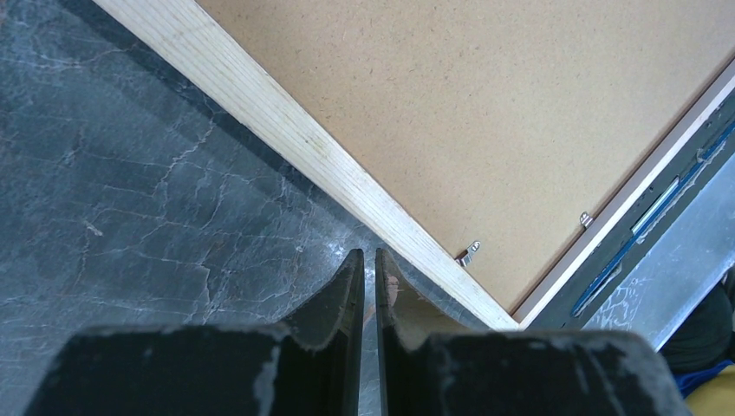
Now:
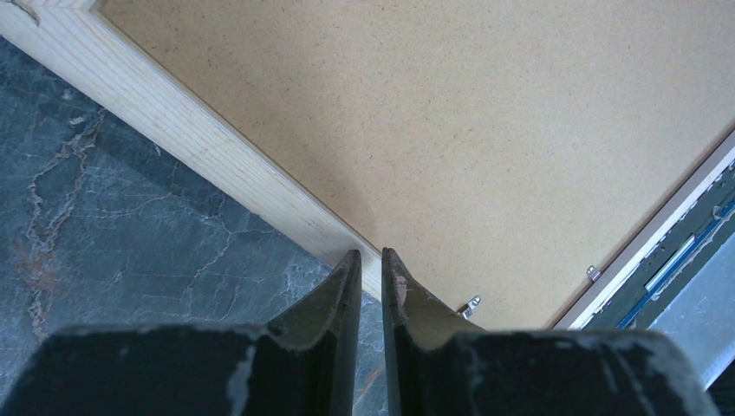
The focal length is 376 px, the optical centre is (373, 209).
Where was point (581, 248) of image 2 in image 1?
[584, 175]
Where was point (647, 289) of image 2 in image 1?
[633, 232]
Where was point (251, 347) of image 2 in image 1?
on the gripper
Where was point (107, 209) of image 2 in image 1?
[47, 55]
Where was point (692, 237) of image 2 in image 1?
[676, 180]
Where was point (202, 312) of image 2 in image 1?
[180, 216]
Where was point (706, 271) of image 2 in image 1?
[684, 218]
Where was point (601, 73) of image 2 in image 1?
out of view
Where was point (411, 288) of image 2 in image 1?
on the gripper
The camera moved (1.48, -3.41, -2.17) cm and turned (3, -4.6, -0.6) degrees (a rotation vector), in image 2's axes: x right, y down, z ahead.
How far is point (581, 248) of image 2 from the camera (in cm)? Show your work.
In image 1: (584, 175)
Lens distortion: small
With the camera's turn undone = (584, 175) rotated by (-3, 4.6, 0.6) degrees = (625, 196)
Disparity in y = 196 − 248 = -52 px
Pixels from centre = 196 − 209 = -13 px
Depth = (focal length × move down − pixels from centre × move ahead) / disparity = (376 × (-3.41) − (-13) × (-2.17)) / (-52) = (-1282.16 − 28.21) / (-52) = -1310.37 / (-52) = 25.2 cm
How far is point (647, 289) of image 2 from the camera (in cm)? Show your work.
In image 1: (633, 232)
Lens distortion: small
With the camera's turn undone = (633, 232) rotated by (-3, 4.6, 0.6) degrees = (681, 257)
Disparity in x = 681 − 647 = 34 px
Pixels from centre = 681 − 373 = 308 px
Depth = (focal length × move right − pixels from centre × move ahead) / disparity = (376 × 1.48 − 308 × (-2.17)) / 34 = (556.48 − (-668.36)) / 34 = 1224.84 / 34 = 36.0 cm
